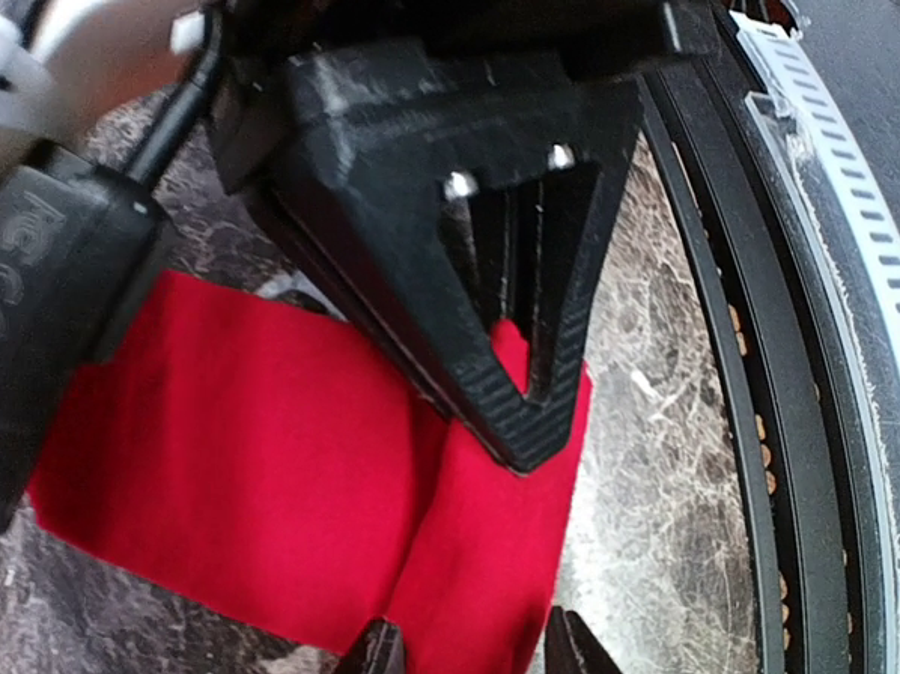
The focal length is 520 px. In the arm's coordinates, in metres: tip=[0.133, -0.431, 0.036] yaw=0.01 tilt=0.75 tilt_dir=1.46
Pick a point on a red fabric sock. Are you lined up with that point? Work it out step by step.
Red fabric sock: at (250, 459)
Going straight down, the gripper lands at: (471, 627)
Offset right in the image ≈ -0.052 m
Offset up in the image ≈ 0.036 m
Image right, in the arm's axes = (cos(yaw), sin(yaw)) = (cos(0.01), sin(0.01)) = (1.000, 0.010)
Image up, in the arm's axes = (-sin(yaw), cos(yaw)) = (-0.010, 1.000)
Move = offset right · image right + offset up · image up = -0.052 · (1.000, 0.010) + 0.036 · (-0.010, 1.000) = (-0.052, 0.035) m
Goal = tip + move = (0.133, -0.431) + (-0.052, 0.035) = (0.081, -0.396) m
Length of the move = √((-0.052)² + 0.035²) = 0.063 m
Lined up (within 0.02 m)? 0.063 ≥ 0.02, so no
